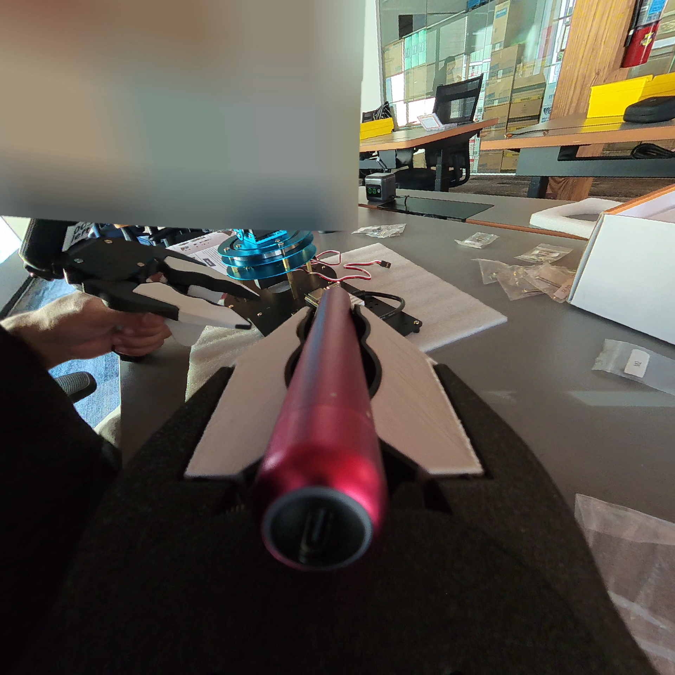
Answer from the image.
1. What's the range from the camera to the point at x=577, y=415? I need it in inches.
7.5
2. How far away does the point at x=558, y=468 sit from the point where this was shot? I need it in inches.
6.5
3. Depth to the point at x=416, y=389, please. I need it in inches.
3.3
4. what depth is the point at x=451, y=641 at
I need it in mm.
39
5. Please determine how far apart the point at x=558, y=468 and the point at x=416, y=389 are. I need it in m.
0.147
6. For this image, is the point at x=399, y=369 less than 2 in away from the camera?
no
